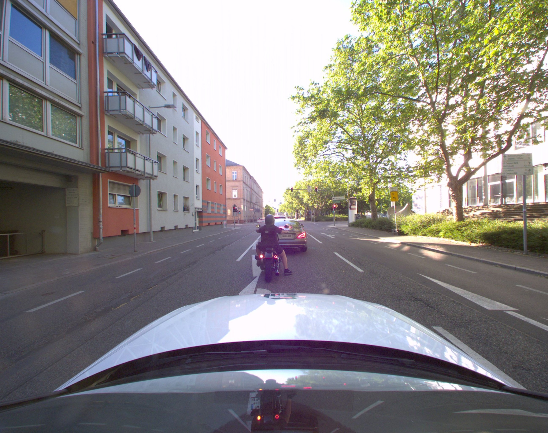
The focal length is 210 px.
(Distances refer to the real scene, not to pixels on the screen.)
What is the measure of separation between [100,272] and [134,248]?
4.91 meters

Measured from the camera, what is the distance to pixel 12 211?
29.8ft

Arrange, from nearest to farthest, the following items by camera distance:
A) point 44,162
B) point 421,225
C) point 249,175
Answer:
point 44,162 → point 421,225 → point 249,175

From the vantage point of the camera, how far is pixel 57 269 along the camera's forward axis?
21.7 ft

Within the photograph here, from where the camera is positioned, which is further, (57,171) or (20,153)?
(57,171)

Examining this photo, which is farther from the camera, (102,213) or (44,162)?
(102,213)

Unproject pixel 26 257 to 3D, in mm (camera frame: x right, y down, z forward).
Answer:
(-9908, 1639, 8088)

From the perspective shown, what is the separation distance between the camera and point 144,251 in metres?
9.87

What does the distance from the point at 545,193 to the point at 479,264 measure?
19286 millimetres

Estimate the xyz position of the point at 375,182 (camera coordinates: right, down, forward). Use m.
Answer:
(9.91, -3.25, 20.73)

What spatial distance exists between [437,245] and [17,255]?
18.5 m

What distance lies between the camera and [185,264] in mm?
7104

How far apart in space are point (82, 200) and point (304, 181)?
156 ft

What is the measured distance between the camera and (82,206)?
9.04 metres

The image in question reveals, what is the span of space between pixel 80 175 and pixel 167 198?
6619 mm

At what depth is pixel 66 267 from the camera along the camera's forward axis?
6921 mm

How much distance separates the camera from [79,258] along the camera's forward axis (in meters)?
8.05

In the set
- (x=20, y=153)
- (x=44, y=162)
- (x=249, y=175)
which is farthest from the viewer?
(x=249, y=175)

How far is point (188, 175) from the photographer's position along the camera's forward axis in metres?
19.2

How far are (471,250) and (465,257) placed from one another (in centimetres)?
99

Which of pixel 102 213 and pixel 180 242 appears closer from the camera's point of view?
pixel 102 213

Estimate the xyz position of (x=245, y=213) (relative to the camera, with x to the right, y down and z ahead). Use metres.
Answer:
(-8.14, -0.36, 51.79)

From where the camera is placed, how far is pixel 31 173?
7.66 meters
